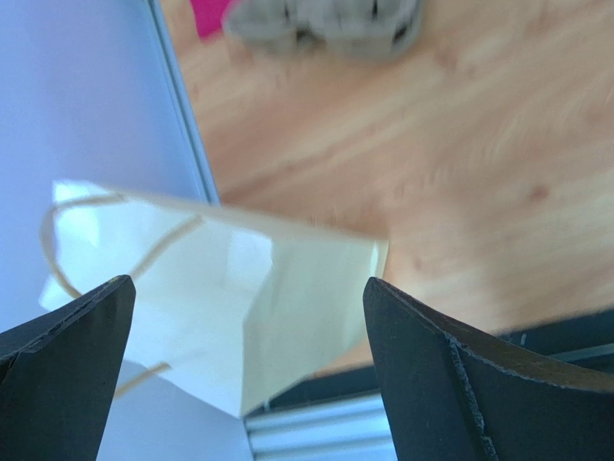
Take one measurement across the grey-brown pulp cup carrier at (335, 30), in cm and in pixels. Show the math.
Physical size: about 23.3 cm
Edge pixels: (225, 30), (419, 30)
Size in the image = 419 - 225 = 194 px
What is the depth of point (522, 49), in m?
0.40
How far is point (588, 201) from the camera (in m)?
0.37
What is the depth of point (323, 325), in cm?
38.0
